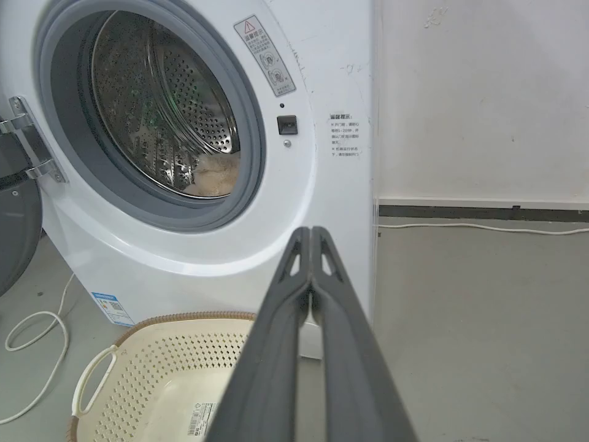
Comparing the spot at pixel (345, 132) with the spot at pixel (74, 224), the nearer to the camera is the spot at pixel (345, 132).
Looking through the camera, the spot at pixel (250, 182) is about 40.4 cm away.
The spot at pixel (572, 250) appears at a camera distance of 74.2 cm.
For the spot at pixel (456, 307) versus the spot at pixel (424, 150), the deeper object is the spot at pixel (424, 150).
